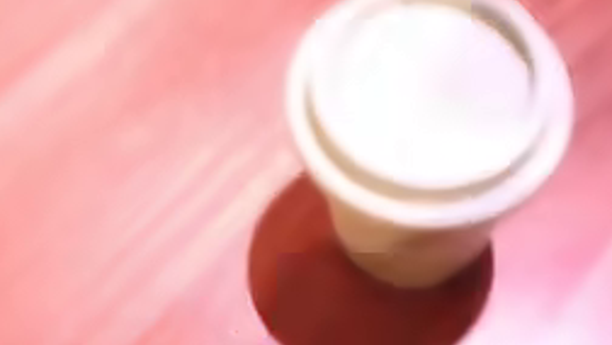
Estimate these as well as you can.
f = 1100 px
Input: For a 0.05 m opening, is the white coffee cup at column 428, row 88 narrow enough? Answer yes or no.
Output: yes
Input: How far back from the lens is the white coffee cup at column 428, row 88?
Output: The white coffee cup at column 428, row 88 sits about 0.139 m away.
